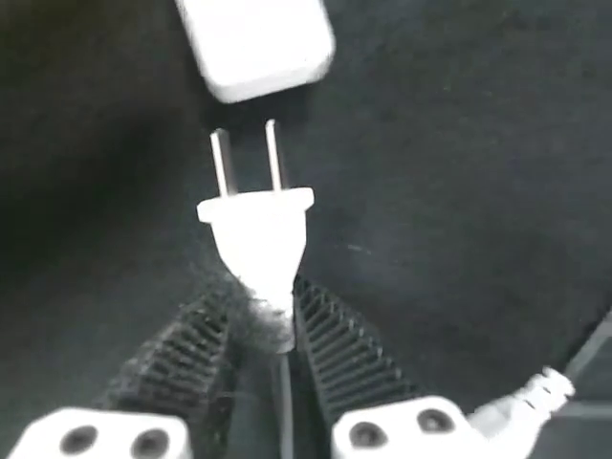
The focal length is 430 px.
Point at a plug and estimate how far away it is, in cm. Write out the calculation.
Position in the image: (258, 225)
Endpoints: (212, 227), (305, 240)
Size in the image = √((305 - 212)² + (240 - 227)²) = 94 px
Physical size ≈ 2.3 cm
Depth = focal length × physical size / size in the image = 430 × 2.3 / 94 = 10.5 cm
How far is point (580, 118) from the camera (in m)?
0.138
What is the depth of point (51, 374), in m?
0.127
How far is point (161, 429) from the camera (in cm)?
7.1
